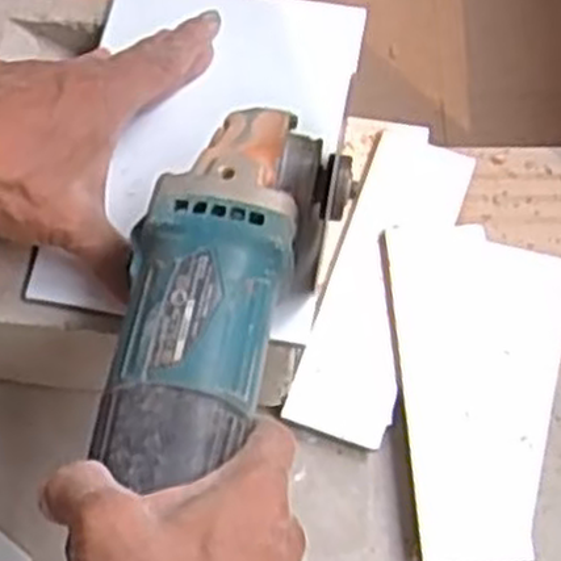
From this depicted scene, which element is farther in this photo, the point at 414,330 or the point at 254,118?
the point at 414,330

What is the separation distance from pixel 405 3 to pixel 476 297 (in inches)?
15.62

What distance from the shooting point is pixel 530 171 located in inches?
23.93

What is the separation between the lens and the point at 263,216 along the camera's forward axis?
392 mm

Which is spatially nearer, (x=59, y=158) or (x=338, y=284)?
(x=59, y=158)

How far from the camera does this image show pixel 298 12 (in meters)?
0.528

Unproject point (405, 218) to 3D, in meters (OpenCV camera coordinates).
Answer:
(0.075, -0.036, 0.576)

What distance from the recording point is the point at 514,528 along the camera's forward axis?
1.646 ft

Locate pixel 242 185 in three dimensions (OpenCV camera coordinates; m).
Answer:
(-0.016, -0.039, 0.401)

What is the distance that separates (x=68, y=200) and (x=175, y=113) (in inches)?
4.29

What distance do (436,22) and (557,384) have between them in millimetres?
416

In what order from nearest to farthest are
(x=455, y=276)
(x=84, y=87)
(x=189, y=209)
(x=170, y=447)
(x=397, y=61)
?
(x=170, y=447) < (x=189, y=209) < (x=84, y=87) < (x=455, y=276) < (x=397, y=61)

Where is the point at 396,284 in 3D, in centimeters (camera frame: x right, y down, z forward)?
(6.8, 0.3, 56.1)

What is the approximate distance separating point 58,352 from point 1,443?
8.2 cm

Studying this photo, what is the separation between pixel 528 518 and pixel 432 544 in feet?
0.186

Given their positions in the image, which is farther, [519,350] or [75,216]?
[519,350]

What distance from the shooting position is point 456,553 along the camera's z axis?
19.41 inches

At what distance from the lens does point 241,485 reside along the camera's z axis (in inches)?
13.03

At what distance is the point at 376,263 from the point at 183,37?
175mm

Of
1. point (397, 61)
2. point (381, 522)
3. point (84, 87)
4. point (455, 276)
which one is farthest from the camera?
point (397, 61)

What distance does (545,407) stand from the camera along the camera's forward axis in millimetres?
541

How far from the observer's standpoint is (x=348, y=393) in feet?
1.752

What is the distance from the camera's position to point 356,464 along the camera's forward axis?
1.727 feet
